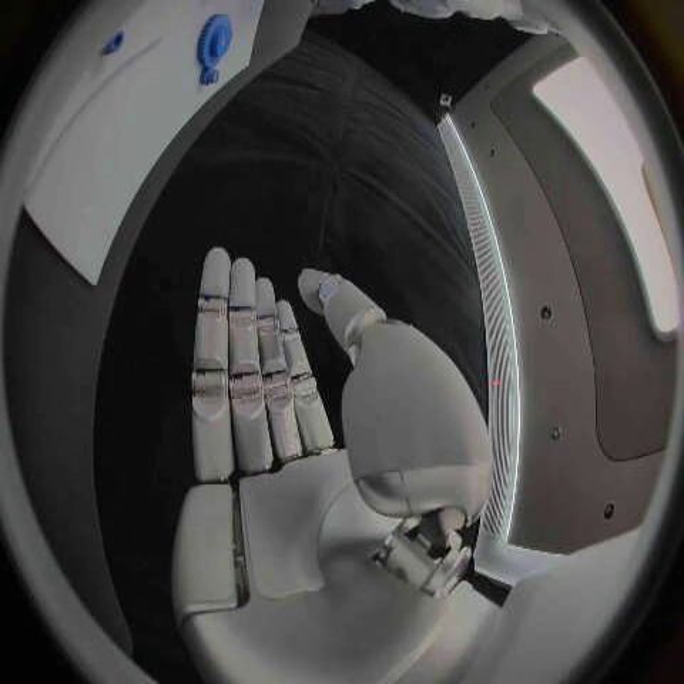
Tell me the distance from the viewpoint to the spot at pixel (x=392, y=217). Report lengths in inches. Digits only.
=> 32.0
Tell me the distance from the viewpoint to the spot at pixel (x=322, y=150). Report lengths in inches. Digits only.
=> 27.9
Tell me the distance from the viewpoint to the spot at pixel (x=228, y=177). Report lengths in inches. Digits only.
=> 20.2
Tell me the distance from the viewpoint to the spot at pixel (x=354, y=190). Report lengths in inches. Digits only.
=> 29.2
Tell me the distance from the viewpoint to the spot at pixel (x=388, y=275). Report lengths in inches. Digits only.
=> 29.3
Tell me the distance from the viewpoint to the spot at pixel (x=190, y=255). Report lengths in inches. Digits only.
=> 17.1
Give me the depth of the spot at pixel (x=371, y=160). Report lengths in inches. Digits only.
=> 32.8
